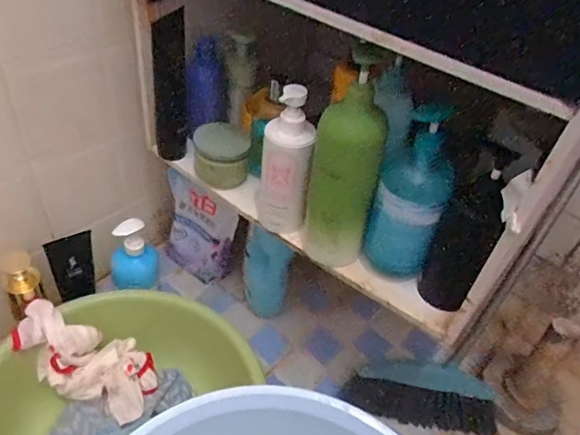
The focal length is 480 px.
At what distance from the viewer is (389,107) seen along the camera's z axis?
0.558m

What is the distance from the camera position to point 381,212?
0.574m

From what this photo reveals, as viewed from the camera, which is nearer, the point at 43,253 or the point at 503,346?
the point at 43,253

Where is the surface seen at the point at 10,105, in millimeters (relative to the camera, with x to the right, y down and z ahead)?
(-388, -154, 661)

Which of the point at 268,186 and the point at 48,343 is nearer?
the point at 268,186

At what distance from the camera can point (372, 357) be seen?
95.4cm

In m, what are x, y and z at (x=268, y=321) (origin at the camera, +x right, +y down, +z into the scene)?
(-0.045, 0.215, 0.966)

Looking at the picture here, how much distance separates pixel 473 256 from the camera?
1.831 ft

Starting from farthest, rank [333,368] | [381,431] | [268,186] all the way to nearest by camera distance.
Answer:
[333,368], [268,186], [381,431]

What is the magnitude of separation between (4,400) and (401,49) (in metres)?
0.726

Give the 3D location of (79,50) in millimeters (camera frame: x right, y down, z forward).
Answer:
(-310, -243, 710)

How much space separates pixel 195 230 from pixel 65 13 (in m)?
0.453

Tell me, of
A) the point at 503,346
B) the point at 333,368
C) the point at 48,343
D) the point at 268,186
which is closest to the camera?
the point at 268,186

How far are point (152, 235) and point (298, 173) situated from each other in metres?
0.512

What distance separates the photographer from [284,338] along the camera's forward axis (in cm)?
93.7

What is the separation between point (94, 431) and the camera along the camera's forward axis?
695 millimetres

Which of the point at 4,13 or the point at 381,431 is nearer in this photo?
the point at 381,431

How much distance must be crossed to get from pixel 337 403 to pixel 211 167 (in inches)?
15.06

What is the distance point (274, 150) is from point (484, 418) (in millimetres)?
672

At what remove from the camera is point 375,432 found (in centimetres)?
50.1

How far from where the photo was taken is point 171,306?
31.92 inches

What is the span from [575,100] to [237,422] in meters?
0.485

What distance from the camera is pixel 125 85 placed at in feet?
2.619
